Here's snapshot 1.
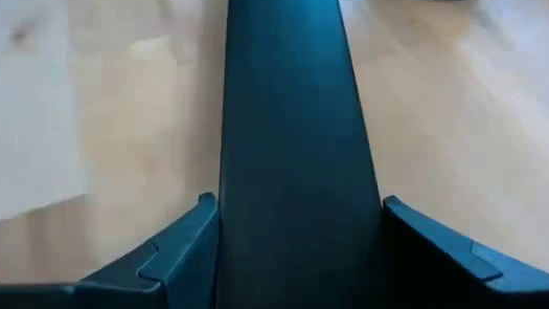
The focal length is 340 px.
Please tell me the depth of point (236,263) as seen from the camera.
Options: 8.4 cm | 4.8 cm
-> 8.4 cm
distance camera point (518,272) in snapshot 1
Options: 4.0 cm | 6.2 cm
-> 6.2 cm
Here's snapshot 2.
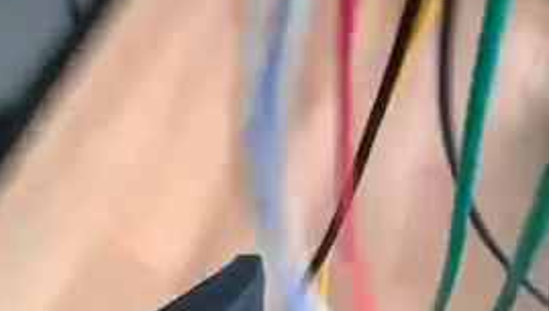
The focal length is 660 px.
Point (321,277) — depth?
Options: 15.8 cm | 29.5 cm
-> 29.5 cm
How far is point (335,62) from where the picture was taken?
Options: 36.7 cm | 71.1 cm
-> 36.7 cm
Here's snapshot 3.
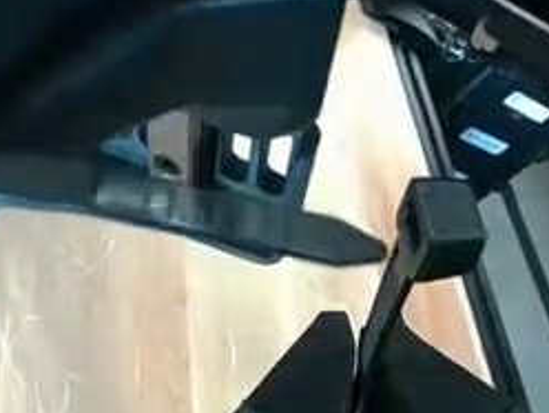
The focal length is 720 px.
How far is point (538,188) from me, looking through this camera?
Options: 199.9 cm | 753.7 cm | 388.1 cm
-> 199.9 cm
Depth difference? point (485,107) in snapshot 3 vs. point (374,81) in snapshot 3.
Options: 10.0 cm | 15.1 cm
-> 15.1 cm
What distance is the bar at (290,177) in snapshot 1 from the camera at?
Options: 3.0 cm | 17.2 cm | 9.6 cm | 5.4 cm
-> 9.6 cm
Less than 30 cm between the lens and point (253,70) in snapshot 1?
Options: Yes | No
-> Yes
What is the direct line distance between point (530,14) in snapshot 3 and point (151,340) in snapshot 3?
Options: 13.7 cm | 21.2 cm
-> 13.7 cm
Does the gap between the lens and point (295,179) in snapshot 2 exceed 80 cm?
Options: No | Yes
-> No
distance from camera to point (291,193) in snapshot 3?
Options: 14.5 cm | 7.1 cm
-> 14.5 cm
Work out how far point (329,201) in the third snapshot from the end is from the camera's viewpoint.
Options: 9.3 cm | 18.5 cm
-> 9.3 cm
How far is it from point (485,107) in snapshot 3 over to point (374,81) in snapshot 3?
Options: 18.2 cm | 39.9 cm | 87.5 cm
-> 18.2 cm
